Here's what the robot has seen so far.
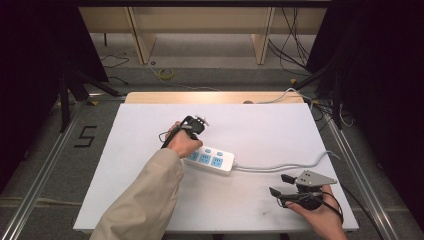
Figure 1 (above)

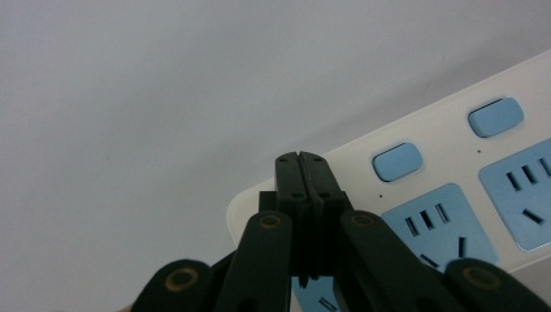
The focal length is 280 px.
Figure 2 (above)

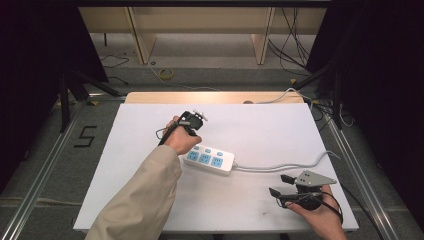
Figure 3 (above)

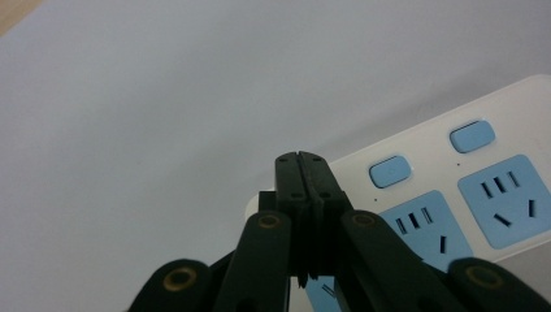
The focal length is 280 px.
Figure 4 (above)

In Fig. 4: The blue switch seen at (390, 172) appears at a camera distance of 13.4 cm.
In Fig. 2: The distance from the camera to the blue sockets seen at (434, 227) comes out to 10.9 cm.
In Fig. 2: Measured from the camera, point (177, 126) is 15.8 cm away.
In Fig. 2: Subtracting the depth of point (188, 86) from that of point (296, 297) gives -5.8 cm.
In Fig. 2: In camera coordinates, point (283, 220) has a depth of 7.2 cm.
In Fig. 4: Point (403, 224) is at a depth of 13.1 cm.
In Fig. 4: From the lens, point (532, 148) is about 13.2 cm away.
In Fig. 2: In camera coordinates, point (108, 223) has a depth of 15.6 cm.
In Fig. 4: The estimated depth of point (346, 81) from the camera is 17.8 cm.
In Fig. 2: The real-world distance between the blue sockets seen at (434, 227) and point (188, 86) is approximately 14.1 cm.
